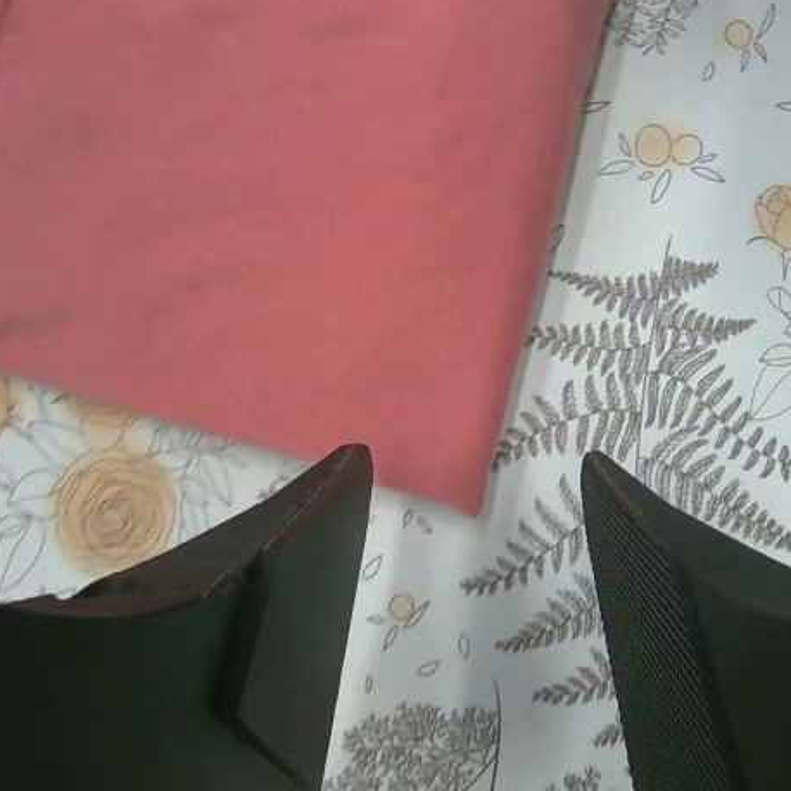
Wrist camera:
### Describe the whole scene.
A plain red cloth-like item lies on a white surface printed with ferns, leaves and orange flowers. Two dark gripper jaws reach in from the bottom, near a corner of the red item.

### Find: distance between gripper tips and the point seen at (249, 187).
98 millimeters

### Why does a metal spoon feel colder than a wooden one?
Metal conducts heat away from your hand faster than wood does.

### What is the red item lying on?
A white botanical-print surface

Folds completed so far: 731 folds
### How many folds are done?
731 folds have been completed so far.

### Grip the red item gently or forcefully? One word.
Gently

